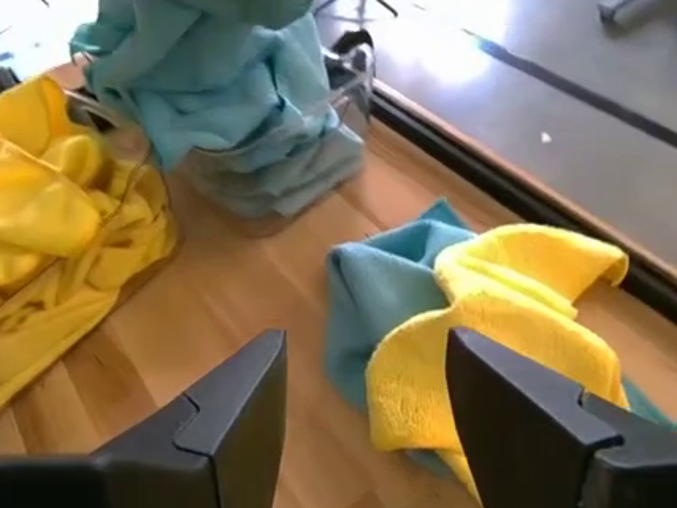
Relative to the camera, pixel (573,78) sits at a depth of 196.0 cm.
Relative to the camera, pixel (80,130) sits at a depth of 43.4 cm.
Relative to the camera, pixel (487,19) sits at a depth of 228.2 cm.
Relative to the camera, pixel (30,164) sits at a depth of 35.5 cm.
Relative to the camera, pixel (386,16) sits at a depth of 238.1 cm.
Relative to the camera, pixel (554,465) sits at a depth of 6.6 cm.
